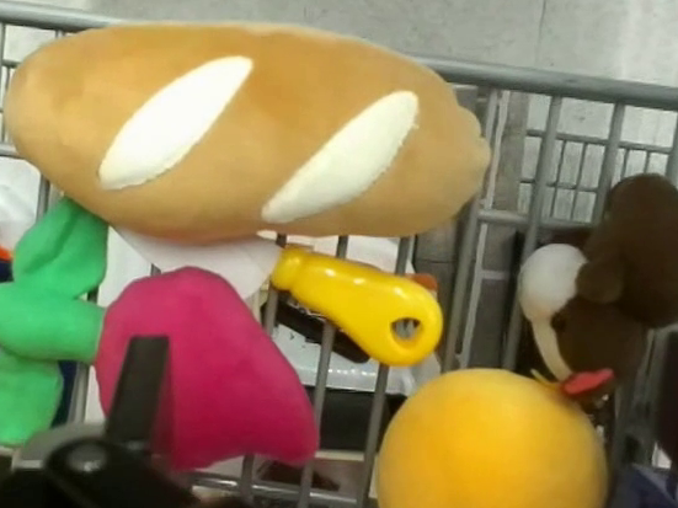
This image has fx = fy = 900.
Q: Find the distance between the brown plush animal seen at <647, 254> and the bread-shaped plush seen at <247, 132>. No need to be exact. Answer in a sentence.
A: The actual distance between the brown plush animal seen at <647, 254> and the bread-shaped plush seen at <247, 132> is close to 0.12 m.
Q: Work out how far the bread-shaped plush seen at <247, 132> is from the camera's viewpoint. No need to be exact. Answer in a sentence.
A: The distance between the lens and the bread-shaped plush seen at <247, 132> is 0.24 m.
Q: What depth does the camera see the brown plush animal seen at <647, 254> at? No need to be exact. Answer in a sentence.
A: The distance from the camera to the brown plush animal seen at <647, 254> is 0.26 m.
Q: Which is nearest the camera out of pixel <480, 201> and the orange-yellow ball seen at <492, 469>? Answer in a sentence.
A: Of pixel <480, 201> and the orange-yellow ball seen at <492, 469>, the camera is closer to the orange-yellow ball seen at <492, 469>.
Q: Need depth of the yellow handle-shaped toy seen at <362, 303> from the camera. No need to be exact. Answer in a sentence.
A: Relative to the camera, the yellow handle-shaped toy seen at <362, 303> sits at a depth of 0.29 m.
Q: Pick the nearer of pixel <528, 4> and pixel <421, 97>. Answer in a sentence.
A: Looking at pixel <528, 4> and pixel <421, 97>, the camera sits closer to pixel <421, 97>.
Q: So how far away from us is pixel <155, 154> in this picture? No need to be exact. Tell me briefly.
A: The camera sees pixel <155, 154> at a depth of 0.24 m.
